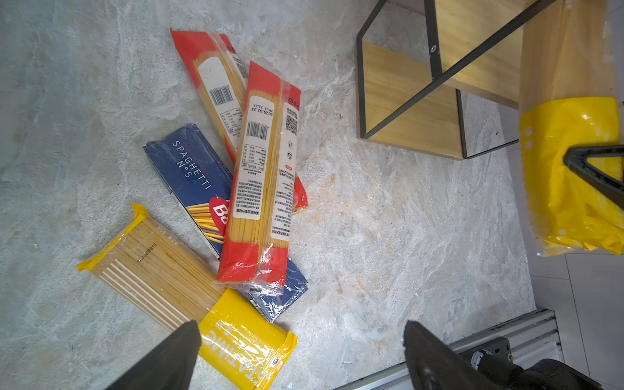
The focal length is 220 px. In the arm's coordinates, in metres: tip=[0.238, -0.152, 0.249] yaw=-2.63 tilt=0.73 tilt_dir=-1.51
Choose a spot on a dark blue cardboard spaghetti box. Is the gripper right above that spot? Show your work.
Dark blue cardboard spaghetti box: at (193, 172)
Where the gripper would land: (248, 274)
Error right in the image ~ -0.072 m
Error up in the image ~ 0.119 m
Image right, in the arm's axes = (cos(yaw), sin(yaw)) = (cos(-2.63), sin(-2.63)) = (-0.872, -0.490)
Image up, in the arm's axes = (-sin(yaw), cos(yaw)) = (0.490, -0.872)
Move = error right * image right + error up * image up = -0.072 * (-0.872, -0.490) + 0.119 * (0.490, -0.872) = (0.121, -0.068) m
New position = tip + move = (0.238, -0.152) + (0.121, -0.068) = (0.359, -0.220) m
Distance to move = sqrt(0.121**2 + (-0.068)**2) = 0.139 m
Lined up (within 0.02 m)? 0.139 >= 0.02, so no
